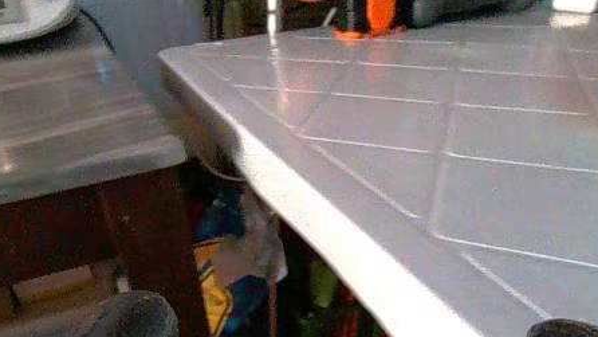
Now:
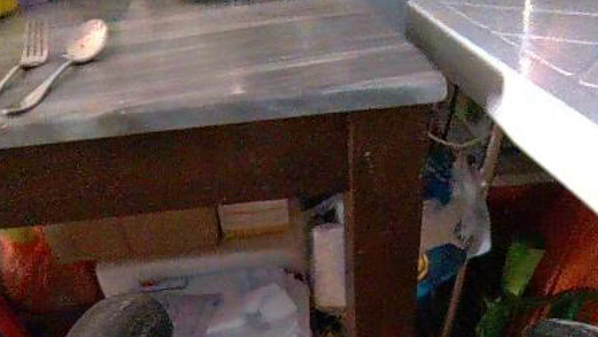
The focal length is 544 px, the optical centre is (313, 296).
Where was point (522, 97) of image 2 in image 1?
[252, 151]
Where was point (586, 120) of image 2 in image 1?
[300, 173]
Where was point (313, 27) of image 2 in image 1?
[55, 93]
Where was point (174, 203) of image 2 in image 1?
out of view
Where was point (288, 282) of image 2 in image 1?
out of view
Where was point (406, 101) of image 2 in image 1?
[149, 167]
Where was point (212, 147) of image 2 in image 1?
out of view
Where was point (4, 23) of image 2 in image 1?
out of view
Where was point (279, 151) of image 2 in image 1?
[31, 229]
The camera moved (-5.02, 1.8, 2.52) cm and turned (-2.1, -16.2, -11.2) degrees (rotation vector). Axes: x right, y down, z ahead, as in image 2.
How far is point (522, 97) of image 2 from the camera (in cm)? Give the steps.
Match in image 1: (252, 151)
Lens distortion: small
With the camera's turn undone = (252, 151) rotated by (2.1, 16.2, 11.2) degrees = (439, 133)
Disparity in x = 439 - 522 = -83 px
Pixels from centre = 439 - 313 = 126 px
Depth = (focal length * move right - pixels from centre * move ahead) / disparity = (544 * (-5.02) - 126 * 2.52) / (-83) = (-2730.88 - 317.52) / (-83) = -3048.4 / (-83) = 36.7 cm
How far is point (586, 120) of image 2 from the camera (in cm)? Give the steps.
Match in image 1: (300, 173)
Lens distortion: small
With the camera's turn undone = (300, 173) rotated by (2.1, 16.2, 11.2) degrees = (485, 162)
Disparity in x = 485 - 586 = -101 px
Pixels from centre = 485 - 313 = 172 px
Depth = (focal length * move right - pixels from centre * move ahead) / disparity = (544 * (-5.02) - 172 * 2.52) / (-101) = (-2730.88 - 433.44) / (-101) = -3164.32 / (-101) = 31.3 cm
